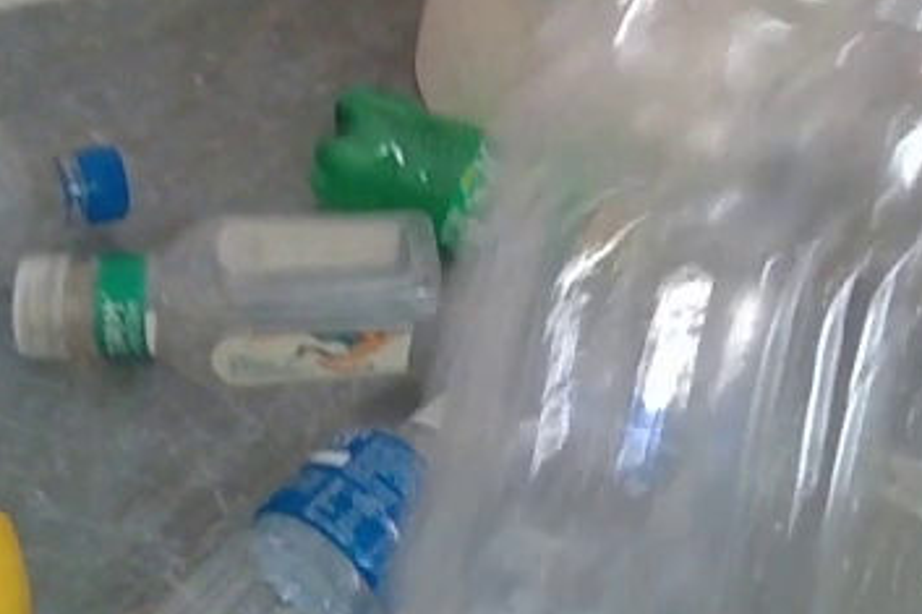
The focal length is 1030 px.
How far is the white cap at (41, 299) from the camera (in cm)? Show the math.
True span: about 4.0 cm
Edge pixels: (41, 254), (41, 359)
Span in pixels = 359 - 254 = 105 px
Distance = focal length * true span / span in pixels = 1030 * 4.0 / 105 = 39.2 cm
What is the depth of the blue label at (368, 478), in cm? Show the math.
True span: about 4.1 cm
Edge pixels: (329, 537), (396, 437)
Span in pixels = sqrt((396 - 329)^2 + (537 - 437)^2) = 120 px
Distance = focal length * true span / span in pixels = 1030 * 4.1 / 120 = 35.2 cm
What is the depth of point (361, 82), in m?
0.579
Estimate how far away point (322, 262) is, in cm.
40.8
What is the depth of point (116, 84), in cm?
52.6
